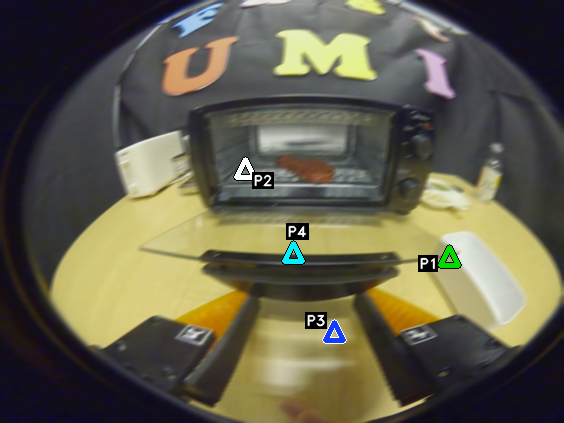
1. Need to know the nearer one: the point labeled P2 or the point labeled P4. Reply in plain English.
The point labeled P4, by the look of it.
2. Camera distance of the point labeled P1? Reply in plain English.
Roughly 12 cm from the viewpoint.
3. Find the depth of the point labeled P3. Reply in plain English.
Depth: 12 cm.
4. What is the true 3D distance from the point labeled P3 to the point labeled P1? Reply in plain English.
It's about 14 cm.
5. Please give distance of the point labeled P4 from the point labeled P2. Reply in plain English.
Roughly 21 cm.
